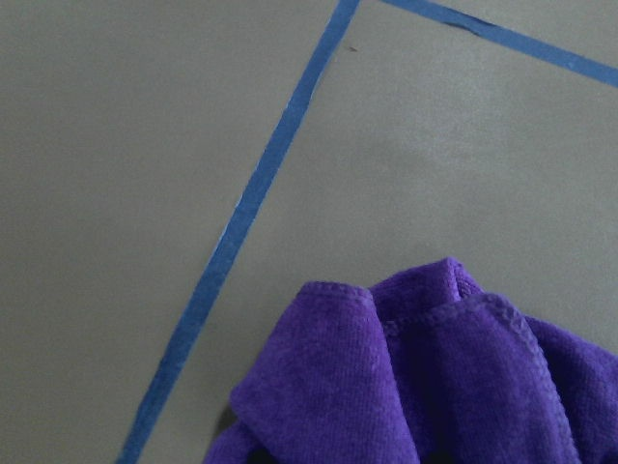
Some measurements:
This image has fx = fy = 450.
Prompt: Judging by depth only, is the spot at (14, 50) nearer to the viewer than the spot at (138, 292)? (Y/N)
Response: N.

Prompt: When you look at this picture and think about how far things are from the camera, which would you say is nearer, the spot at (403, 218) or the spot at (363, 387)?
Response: The spot at (363, 387).

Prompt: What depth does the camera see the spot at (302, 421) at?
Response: 13.2 cm.

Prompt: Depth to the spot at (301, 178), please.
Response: 20.2 cm.

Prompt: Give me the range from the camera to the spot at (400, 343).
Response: 15.9 cm.

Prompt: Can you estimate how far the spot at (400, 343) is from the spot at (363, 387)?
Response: 3.3 cm.

